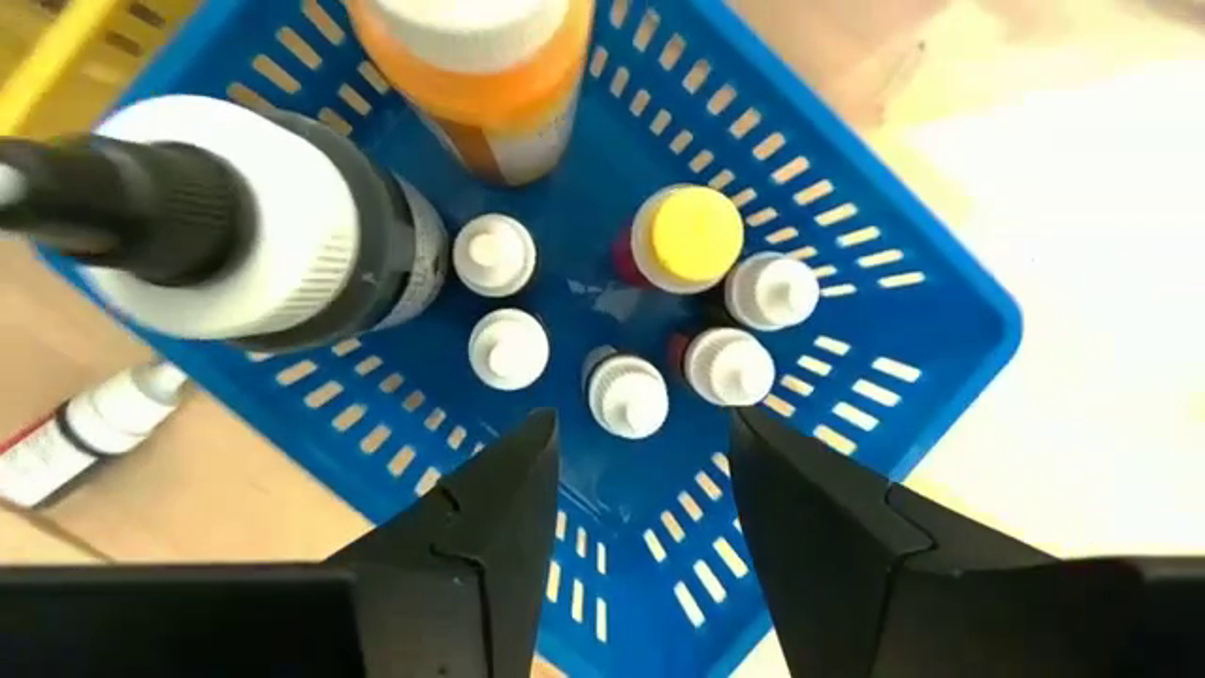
Question: From the camera's view, which side of the yellow cap at (697, 226) should you push, right or left, to slide it away from the small white-capped bottle at (509, 341)?
Answer: left

Question: In the image, which direction should the small white-capped bottle at (509, 341) be nudged to increase its distance from the yellow cap at (697, 226), left or right?
Answer: left

